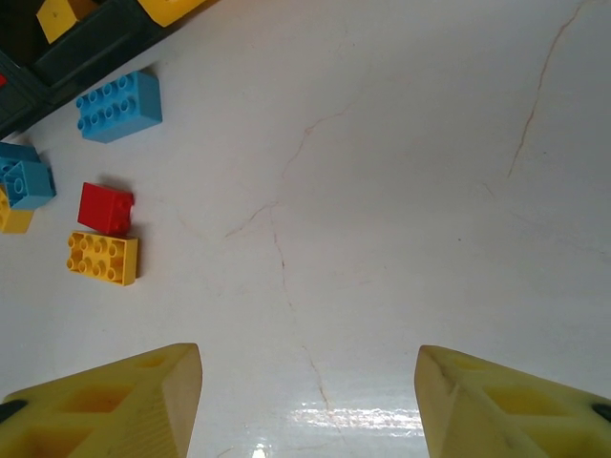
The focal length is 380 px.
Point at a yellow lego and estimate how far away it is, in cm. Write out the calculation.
Pixel: (105, 258)
Endpoints: (99, 278), (104, 236)
Size in the image = √((104 - 99)² + (278 - 236)²) = 42 px
Physical size ≈ 3.0 cm
Depth = focal length × physical size / size in the image = 380 × 3.0 / 42 = 27.1 cm
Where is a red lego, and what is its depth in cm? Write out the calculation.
Pixel: (105, 210)
Endpoints: (101, 232), (110, 188)
Size in the image = √((110 - 101)² + (232 - 188)²) = 45 px
Physical size ≈ 3.3 cm
Depth = focal length × physical size / size in the image = 380 × 3.3 / 45 = 27.9 cm
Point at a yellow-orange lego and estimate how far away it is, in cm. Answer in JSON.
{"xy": [13, 219], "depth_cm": 32.7}
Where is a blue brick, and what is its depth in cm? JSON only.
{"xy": [124, 107], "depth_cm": 24.9}
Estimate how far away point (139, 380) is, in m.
0.072
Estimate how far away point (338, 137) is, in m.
0.199
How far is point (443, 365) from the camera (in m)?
0.079
